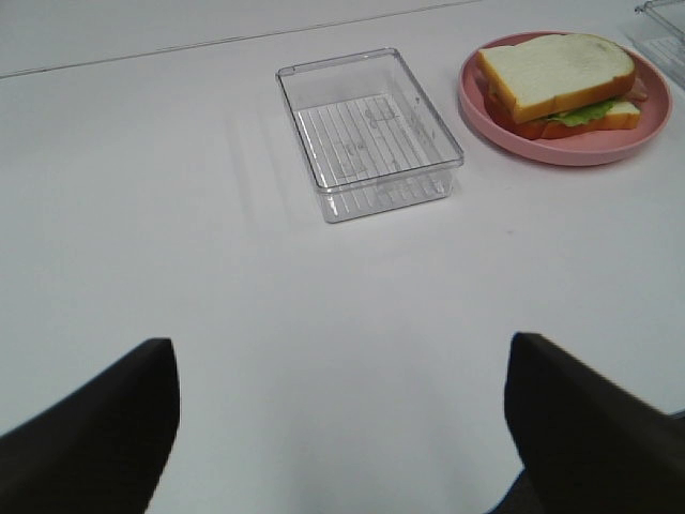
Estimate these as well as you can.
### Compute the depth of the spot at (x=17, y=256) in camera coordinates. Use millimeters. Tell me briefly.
The spot at (x=17, y=256) appears at a camera distance of 460 mm.

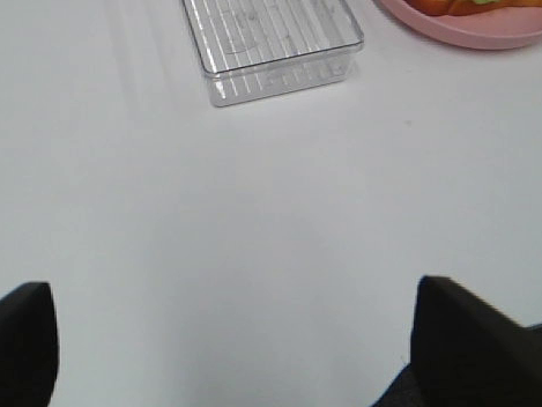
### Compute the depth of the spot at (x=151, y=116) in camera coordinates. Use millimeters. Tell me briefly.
The spot at (x=151, y=116) appears at a camera distance of 466 mm.

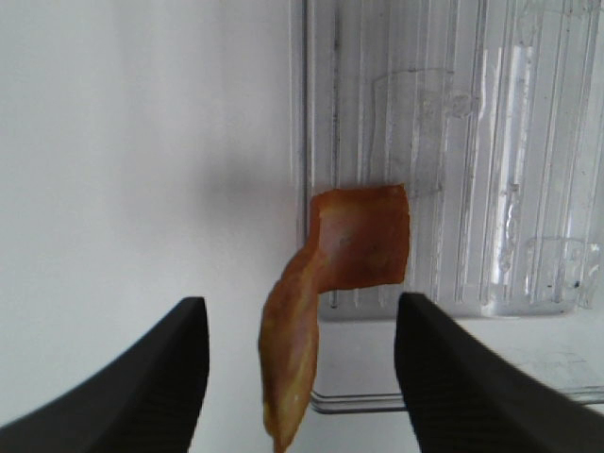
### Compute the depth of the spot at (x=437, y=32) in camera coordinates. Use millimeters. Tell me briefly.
The spot at (x=437, y=32) appears at a camera distance of 179 mm.

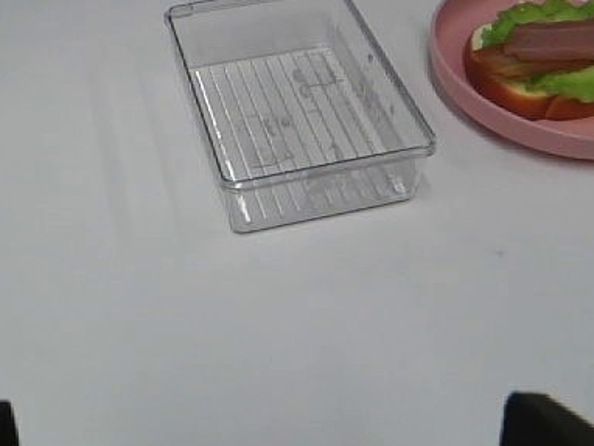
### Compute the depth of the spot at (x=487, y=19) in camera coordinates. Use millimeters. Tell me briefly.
The spot at (x=487, y=19) appears at a camera distance of 625 mm.

